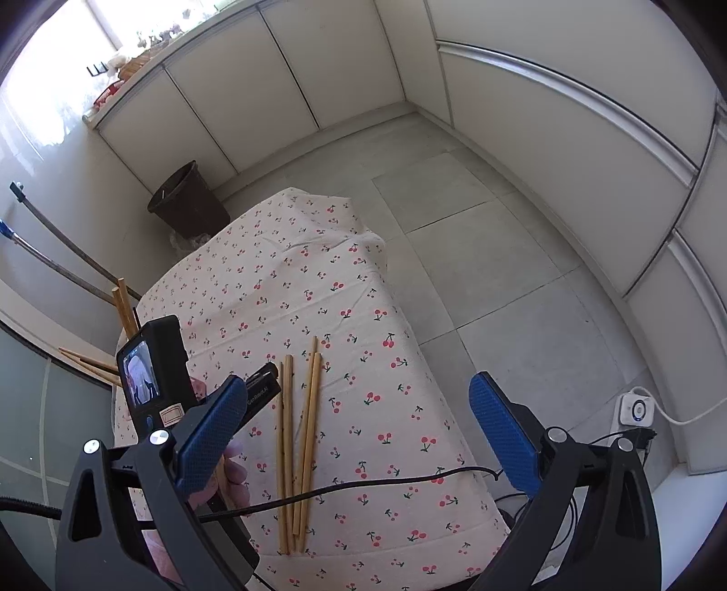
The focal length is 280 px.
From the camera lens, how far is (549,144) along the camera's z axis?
402 millimetres

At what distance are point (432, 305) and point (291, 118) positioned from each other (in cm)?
93.4

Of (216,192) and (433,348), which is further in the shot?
(216,192)

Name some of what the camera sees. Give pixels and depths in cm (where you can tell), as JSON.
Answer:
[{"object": "dark waste bin", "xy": [186, 204], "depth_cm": 83.0}, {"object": "black cable", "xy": [364, 483]}]

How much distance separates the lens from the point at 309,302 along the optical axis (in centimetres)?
36.7

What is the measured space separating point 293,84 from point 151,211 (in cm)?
72.0

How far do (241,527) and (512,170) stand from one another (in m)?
0.849

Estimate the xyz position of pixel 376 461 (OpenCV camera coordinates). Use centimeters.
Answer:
(1.8, 15.8, 24.4)

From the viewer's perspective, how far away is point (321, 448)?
267 mm

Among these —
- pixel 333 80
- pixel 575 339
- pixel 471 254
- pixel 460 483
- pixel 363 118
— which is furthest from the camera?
pixel 363 118

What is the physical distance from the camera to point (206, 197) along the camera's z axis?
90.0cm

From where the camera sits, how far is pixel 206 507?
0.141 meters

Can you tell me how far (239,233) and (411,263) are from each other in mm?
400

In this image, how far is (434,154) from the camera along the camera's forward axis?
863 mm

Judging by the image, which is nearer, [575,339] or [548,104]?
[548,104]

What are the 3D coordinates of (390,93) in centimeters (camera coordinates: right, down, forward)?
(13.4, -87.9, 95.2)

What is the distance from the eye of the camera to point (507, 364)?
0.483m

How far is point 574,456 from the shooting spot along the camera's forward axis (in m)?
0.051
